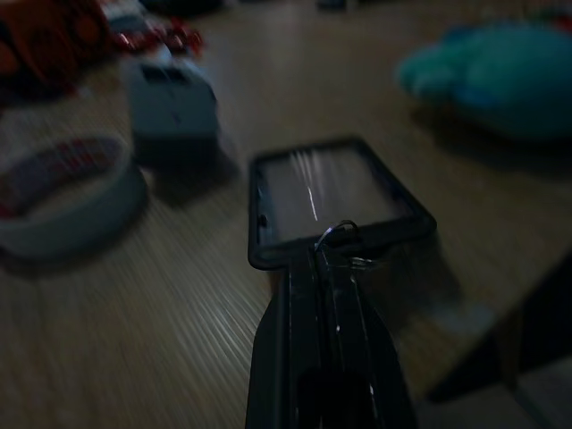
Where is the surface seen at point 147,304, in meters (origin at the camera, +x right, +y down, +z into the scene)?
(-0.058, 0.036, 0.147)

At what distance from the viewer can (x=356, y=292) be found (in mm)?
81

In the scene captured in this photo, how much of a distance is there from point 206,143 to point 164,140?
0.022 m

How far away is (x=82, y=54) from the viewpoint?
1.316ft

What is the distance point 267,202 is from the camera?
18.2 cm

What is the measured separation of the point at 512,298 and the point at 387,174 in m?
0.077

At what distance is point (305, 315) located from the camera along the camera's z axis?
0.074 meters

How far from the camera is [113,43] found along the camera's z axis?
0.428 m

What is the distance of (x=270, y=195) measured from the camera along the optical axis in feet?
0.610

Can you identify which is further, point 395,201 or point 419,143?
point 419,143

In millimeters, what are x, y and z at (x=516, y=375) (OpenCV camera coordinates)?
(514, 355, 784)

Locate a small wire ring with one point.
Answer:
(338, 235)

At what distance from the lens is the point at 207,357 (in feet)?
0.414

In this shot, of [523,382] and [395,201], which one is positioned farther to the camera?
[523,382]

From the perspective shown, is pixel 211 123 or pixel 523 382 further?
pixel 523 382

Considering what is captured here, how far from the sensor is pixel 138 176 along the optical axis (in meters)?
0.197

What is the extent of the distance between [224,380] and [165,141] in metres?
0.125

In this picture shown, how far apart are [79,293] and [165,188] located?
0.074m
